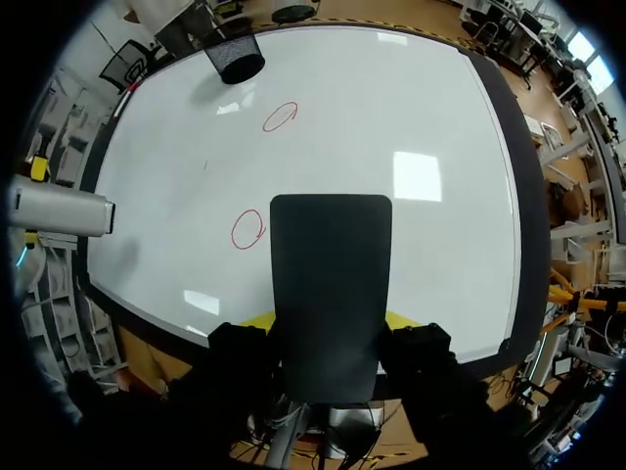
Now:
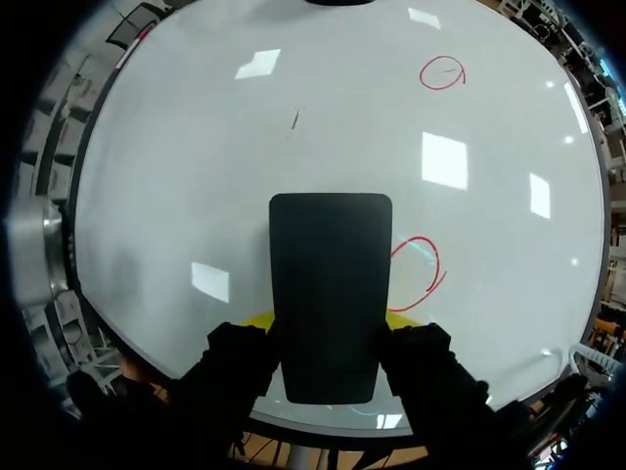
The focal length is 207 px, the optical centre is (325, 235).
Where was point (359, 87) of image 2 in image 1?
[233, 143]
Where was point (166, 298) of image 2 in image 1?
[151, 258]
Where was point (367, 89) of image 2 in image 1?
[236, 143]
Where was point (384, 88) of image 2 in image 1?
[244, 140]
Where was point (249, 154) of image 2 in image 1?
[189, 183]
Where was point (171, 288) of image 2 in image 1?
[154, 252]
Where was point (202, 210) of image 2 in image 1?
[171, 210]
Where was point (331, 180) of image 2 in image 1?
[217, 190]
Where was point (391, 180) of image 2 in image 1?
[239, 186]
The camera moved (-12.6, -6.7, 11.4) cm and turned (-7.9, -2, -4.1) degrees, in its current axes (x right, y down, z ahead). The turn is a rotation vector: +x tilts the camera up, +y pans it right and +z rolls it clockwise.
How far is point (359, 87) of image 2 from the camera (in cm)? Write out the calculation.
In image 1: (233, 143)
Lens distortion: too large to triangulate
Estimated depth ≈ 10.7 cm
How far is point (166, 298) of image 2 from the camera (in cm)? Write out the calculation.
In image 1: (151, 258)
Lens distortion: too large to triangulate
Estimated depth ≈ 12.6 cm
